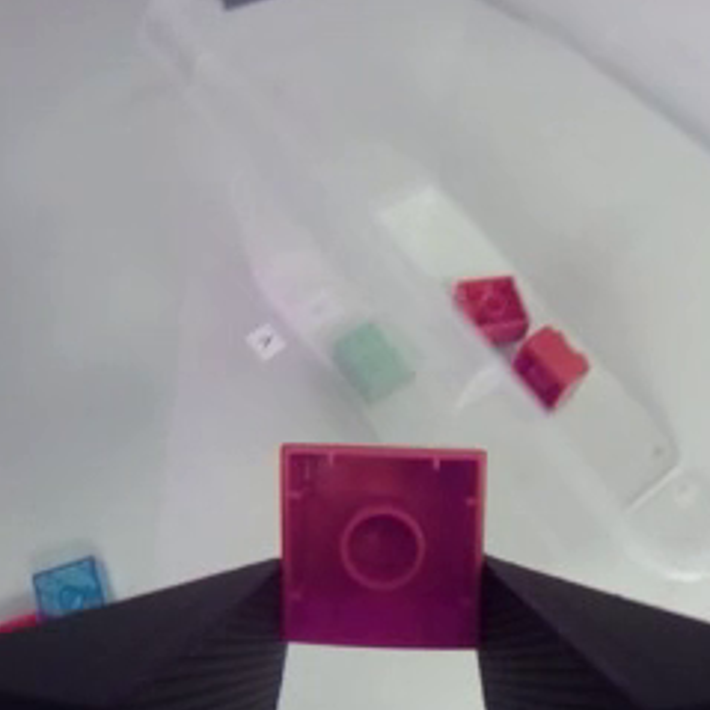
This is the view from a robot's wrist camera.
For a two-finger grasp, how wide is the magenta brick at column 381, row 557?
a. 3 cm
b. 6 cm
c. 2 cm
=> a.
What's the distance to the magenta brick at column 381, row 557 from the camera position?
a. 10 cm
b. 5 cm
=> a.
